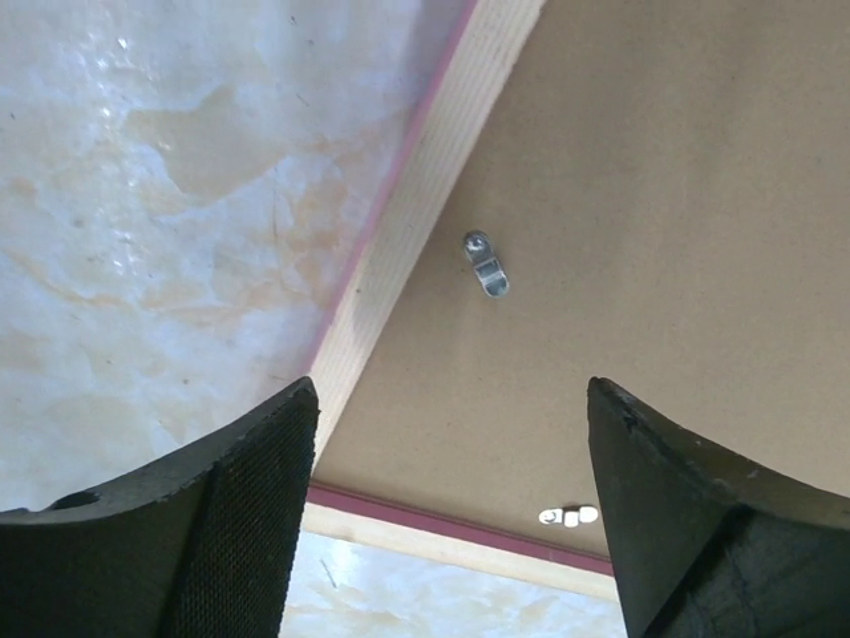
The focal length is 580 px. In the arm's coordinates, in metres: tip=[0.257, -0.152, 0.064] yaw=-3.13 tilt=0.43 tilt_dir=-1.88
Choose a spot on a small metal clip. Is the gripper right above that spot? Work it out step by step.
Small metal clip: at (477, 242)
Going straight down, the gripper lands at: (431, 307)
Offset right in the image ~ 0.015 m
Offset up in the image ~ 0.024 m
Image right, in the arm's axes = (cos(yaw), sin(yaw)) = (cos(-3.13), sin(-3.13)) = (-1.000, -0.012)
Image up, in the arm's axes = (-sin(yaw), cos(yaw)) = (0.012, -1.000)
Move = offset right * image right + offset up * image up = 0.015 * (-1.000, -0.012) + 0.024 * (0.012, -1.000) = (-0.015, -0.024) m
Goal = tip + move = (0.257, -0.152) + (-0.015, -0.024) = (0.242, -0.176) m
Distance to move = sqrt((-0.015)**2 + (-0.024)**2) = 0.028 m
Lined up (within 0.02 m)? 0.028 >= 0.02, so no
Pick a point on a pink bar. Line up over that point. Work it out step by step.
Pink bar: at (351, 504)
Going straight down, the gripper lands at: (431, 307)
Offset right in the image ~ -0.033 m
Offset up in the image ~ -0.083 m
Image right, in the arm's axes = (cos(yaw), sin(yaw)) = (cos(-3.13), sin(-3.13)) = (-1.000, -0.012)
Image up, in the arm's axes = (-sin(yaw), cos(yaw)) = (0.012, -1.000)
Move = offset right * image right + offset up * image up = -0.033 * (-1.000, -0.012) + (-0.083) * (0.012, -1.000) = (0.032, 0.083) m
Goal = tip + move = (0.257, -0.152) + (0.032, 0.083) = (0.289, -0.069) m
Distance to move = sqrt(0.032**2 + 0.083**2) = 0.089 m
Already lined up (within 0.02 m)? 0.089 >= 0.02, so no
